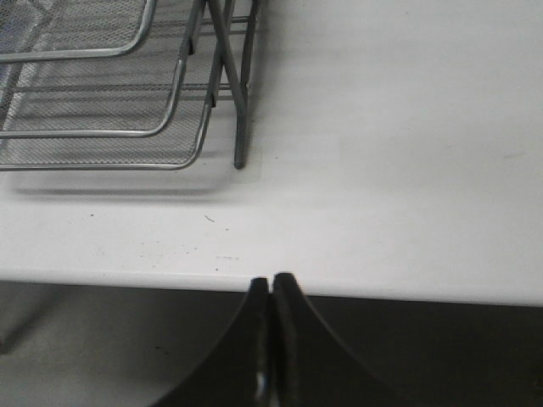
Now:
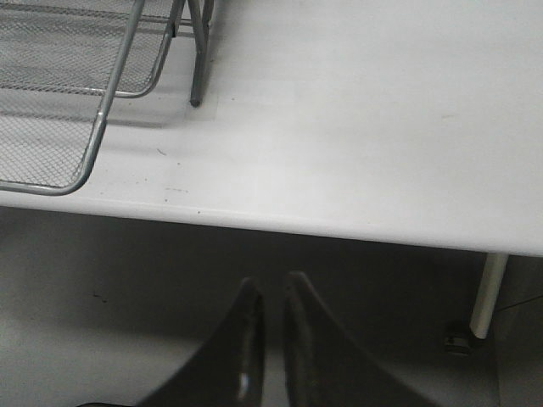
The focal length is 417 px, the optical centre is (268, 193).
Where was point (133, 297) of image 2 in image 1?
[192, 349]
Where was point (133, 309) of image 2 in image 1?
[193, 361]
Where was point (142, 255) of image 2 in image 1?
[198, 305]
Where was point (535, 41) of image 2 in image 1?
out of view
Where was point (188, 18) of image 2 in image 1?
[227, 82]
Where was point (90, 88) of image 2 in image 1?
[138, 163]
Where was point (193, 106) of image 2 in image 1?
[237, 169]
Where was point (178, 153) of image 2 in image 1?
[226, 219]
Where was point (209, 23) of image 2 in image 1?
[248, 85]
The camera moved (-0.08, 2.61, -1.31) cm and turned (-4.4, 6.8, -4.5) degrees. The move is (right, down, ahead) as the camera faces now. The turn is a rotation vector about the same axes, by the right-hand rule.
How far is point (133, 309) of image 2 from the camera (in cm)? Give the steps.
Match in image 1: (193, 361)
Lens distortion: small
With the camera's turn undone = (193, 361) rotated by (4.4, -6.8, 4.5) degrees = (131, 321)
Parallax in y = 321 - 309 = 12 px
Pixels from centre = 321 - 193 = 128 px
Depth = (focal length · move down - pixels from centre · move ahead) / parallax = (417 · 2.61 - 128 · (-1.31)) / 12 = (1088.37 - (-167.68)) / 12 = 1256.05 / 12 = 104.7 cm
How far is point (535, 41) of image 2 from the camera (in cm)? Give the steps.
Match in image 1: out of view, so can't triangulate
Estimated depth ≈ 43.3 cm
